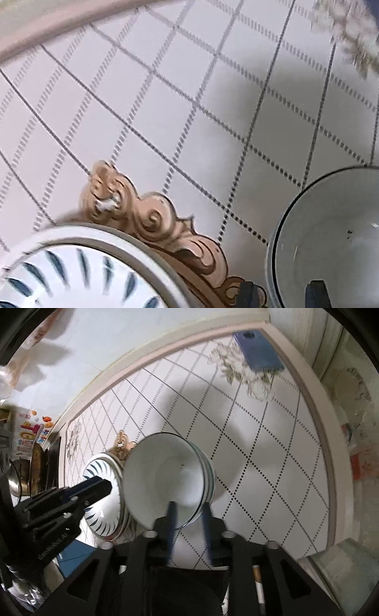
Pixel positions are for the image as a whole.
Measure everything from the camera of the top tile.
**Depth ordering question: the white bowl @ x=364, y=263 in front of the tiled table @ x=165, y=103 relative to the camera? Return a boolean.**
True

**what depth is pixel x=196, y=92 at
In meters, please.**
About 0.320 meters from the camera.

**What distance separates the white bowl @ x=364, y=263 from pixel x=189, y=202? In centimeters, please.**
Approximately 14.8 centimeters.

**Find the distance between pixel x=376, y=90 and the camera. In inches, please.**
The depth is 11.8 inches.

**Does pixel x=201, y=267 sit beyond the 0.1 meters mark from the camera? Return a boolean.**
True

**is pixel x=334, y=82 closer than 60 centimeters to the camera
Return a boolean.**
True

